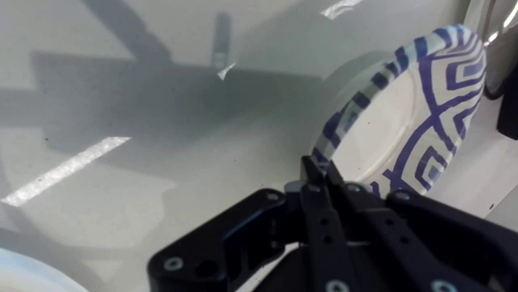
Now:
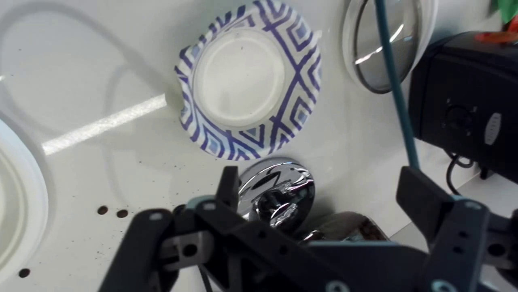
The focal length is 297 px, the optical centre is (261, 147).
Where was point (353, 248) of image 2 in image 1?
on the gripper
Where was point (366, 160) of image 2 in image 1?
[455, 172]
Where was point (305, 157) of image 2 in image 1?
hidden
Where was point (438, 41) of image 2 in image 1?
out of view
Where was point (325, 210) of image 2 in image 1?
hidden
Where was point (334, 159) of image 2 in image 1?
hidden
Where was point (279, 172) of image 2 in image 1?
hidden
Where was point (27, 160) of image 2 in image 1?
out of view
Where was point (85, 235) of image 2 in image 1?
out of view
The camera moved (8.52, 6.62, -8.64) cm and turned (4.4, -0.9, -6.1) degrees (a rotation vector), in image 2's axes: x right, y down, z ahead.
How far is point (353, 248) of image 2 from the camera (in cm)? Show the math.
Match in image 1: it moves with the camera, so can't triangulate
Estimated depth ≈ 9.5 cm
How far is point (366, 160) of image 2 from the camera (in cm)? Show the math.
Match in image 1: (455, 172)
Lens distortion: small
Without the rotation = (455, 172) rotated by (-4.4, 0.9, 6.1) degrees = (459, 217)
Parallax in x = 459 - 366 = 93 px
Pixels from centre = 459 - 261 = 198 px
Depth = (focal length * move right - pixels from centre * move ahead) / parallax = (297 * 8.52 - 198 * (-8.64)) / 93 = (2530.44 - (-1710.72)) / 93 = 4241.16 / 93 = 45.6 cm
